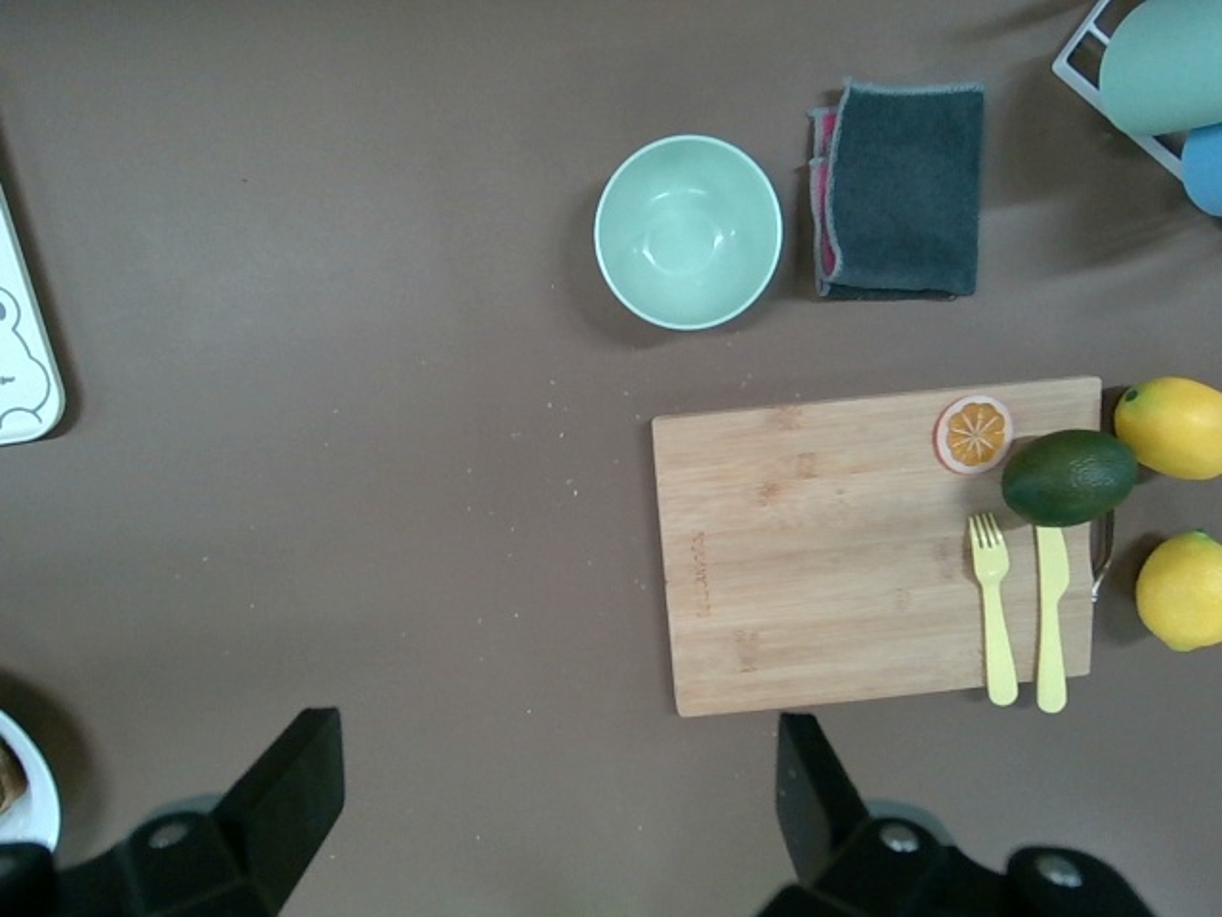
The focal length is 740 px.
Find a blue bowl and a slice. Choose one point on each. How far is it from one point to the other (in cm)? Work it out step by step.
Blue bowl: at (690, 211), depth ≈ 50.3 cm
Slice: at (974, 434), depth ≈ 53.5 cm
Difference across the image ≈ 25.9 cm
Depth difference = 53.5 − 50.3 = 3.2 cm
Total distance = √(difference across the image² + depth difference²) = √(25.9² + 3.2²) = 26.1 cm
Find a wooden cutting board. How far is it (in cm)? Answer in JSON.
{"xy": [821, 583], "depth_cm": 55.9}
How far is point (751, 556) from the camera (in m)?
0.553
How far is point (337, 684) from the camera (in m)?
0.587
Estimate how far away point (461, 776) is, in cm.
60.4
